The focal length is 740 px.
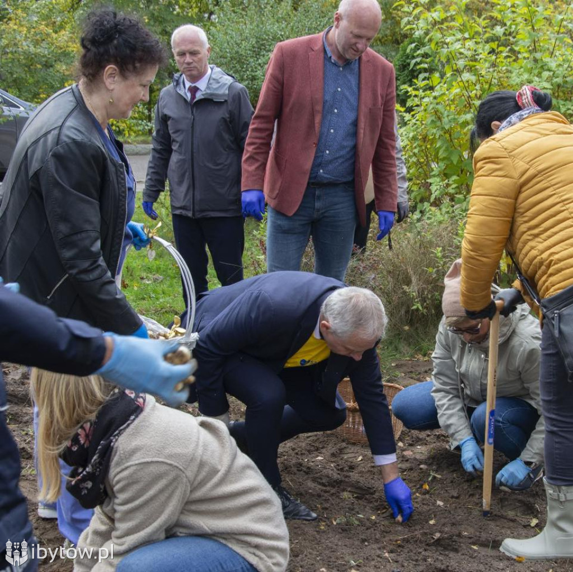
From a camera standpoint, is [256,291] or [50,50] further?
[50,50]

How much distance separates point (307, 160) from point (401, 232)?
175 cm

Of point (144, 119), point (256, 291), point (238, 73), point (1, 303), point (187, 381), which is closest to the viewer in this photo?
point (1, 303)

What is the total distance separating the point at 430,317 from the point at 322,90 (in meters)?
1.84

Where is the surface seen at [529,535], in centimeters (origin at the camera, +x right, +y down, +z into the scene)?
(98, 101, 299)

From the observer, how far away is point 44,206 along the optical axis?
238 centimetres

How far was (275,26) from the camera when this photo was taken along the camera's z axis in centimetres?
1150

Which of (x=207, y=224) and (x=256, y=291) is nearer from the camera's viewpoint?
(x=256, y=291)

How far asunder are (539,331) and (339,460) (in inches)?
44.9

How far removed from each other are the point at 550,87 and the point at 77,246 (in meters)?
3.86

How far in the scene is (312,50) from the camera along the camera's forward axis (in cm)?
383

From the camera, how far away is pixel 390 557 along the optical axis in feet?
9.29

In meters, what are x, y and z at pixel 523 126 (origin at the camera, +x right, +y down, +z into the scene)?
(0.84, -0.57, 2.64)

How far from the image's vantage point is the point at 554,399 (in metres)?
2.68

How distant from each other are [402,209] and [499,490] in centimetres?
212

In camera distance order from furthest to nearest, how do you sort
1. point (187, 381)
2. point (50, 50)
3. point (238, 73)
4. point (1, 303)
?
point (238, 73) → point (50, 50) → point (187, 381) → point (1, 303)

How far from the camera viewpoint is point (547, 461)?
275 cm

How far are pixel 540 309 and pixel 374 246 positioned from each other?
2.67 m

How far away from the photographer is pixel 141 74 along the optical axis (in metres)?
2.54

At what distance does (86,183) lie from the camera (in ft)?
7.79

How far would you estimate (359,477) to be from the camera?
3.46m

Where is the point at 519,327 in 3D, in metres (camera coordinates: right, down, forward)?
(1.01, 0.18, 3.21)
